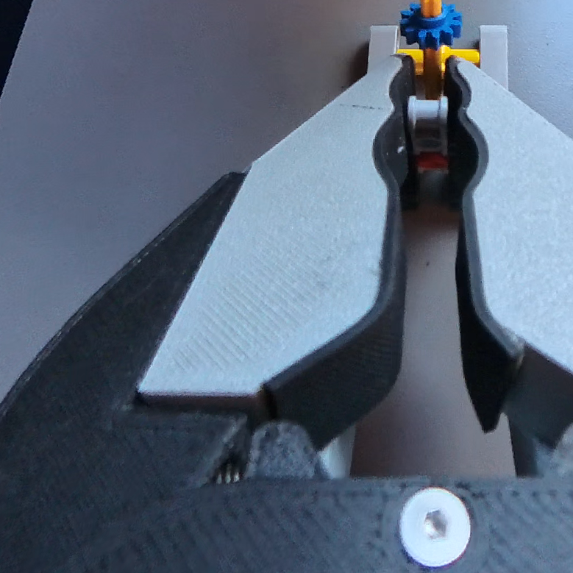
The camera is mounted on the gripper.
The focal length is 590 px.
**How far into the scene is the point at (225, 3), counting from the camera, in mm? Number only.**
183

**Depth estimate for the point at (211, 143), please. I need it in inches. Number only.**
7.0

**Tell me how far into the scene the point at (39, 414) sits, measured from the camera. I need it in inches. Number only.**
3.0

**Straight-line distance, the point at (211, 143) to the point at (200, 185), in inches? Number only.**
0.5

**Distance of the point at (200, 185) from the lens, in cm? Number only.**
17.8

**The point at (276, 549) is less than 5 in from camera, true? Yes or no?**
yes

